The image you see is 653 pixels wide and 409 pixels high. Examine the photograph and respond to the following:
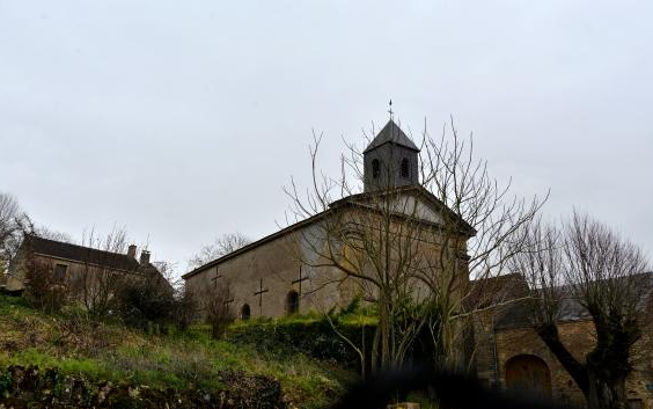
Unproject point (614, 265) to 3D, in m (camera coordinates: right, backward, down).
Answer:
(9.56, -18.21, 2.04)

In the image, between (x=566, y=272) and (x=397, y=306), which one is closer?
(x=397, y=306)

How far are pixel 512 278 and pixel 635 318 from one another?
14.7 feet

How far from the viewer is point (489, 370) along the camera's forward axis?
24.4 metres

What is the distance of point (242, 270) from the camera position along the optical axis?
27823 millimetres

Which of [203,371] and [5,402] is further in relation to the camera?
[203,371]

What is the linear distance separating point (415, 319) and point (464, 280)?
1.63m

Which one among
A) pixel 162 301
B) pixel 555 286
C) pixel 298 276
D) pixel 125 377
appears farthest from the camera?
pixel 298 276

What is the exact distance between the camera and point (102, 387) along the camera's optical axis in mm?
7776

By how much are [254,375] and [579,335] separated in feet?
52.7

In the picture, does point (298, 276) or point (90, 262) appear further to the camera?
point (298, 276)

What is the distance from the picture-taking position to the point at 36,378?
23.8ft

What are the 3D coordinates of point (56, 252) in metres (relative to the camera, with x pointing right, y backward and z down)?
(-19.10, -38.97, 3.35)

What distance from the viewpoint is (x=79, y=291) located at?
14.4 meters

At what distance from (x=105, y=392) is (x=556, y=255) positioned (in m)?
15.4

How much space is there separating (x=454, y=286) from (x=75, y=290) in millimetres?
9761

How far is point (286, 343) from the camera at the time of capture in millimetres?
16071

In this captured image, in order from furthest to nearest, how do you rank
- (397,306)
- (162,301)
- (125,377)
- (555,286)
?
1. (555,286)
2. (162,301)
3. (397,306)
4. (125,377)

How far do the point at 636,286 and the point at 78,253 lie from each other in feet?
114

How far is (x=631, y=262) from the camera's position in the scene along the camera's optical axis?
733 inches

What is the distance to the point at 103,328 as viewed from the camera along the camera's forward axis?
39.7 ft

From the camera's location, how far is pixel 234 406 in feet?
29.7

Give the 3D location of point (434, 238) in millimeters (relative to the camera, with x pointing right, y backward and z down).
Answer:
(2405, -12179, 744)
